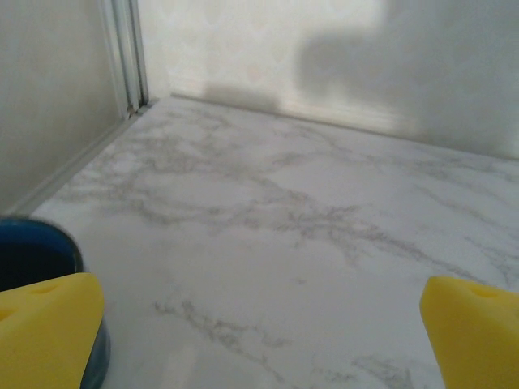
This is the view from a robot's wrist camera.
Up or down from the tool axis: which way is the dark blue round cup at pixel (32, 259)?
down
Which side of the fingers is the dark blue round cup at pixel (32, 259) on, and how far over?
12.6 centimetres left
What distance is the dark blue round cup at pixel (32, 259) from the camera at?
17.3 centimetres
